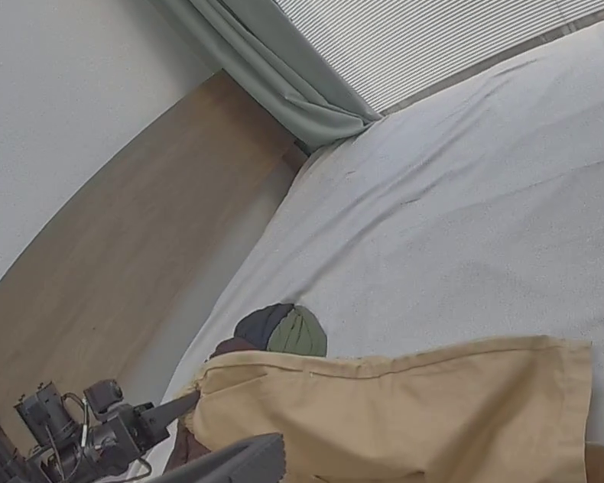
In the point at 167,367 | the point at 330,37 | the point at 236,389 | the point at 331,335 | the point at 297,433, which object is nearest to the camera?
the point at 297,433

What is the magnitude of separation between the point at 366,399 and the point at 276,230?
905 mm

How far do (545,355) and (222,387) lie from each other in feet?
1.095

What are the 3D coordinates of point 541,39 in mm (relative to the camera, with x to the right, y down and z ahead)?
(708, -665, 1009)

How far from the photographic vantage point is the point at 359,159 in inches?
46.77

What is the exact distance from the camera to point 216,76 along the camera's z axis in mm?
1467

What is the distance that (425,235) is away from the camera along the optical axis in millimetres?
658

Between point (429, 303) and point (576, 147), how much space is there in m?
0.347

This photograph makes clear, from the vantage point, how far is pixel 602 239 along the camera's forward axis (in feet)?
1.202

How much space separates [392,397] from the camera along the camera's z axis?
34.8 centimetres

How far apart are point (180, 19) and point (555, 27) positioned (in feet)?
4.127

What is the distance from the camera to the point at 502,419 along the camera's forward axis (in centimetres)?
28.5

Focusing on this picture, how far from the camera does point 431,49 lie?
48.10 inches

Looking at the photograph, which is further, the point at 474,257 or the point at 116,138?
the point at 116,138

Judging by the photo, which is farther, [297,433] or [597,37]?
[597,37]

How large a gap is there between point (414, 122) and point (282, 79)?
518 mm

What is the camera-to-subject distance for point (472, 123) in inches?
33.18

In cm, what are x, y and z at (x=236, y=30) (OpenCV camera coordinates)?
(-25.8, -69.3, 130.3)

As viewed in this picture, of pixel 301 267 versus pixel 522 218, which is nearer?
pixel 522 218

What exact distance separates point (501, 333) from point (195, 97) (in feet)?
4.283

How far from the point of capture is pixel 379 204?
2.845ft

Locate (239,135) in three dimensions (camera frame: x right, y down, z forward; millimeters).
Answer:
(-234, -372, 1466)

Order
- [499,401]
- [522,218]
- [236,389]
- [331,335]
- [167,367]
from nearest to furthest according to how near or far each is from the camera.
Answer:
[499,401], [236,389], [522,218], [331,335], [167,367]
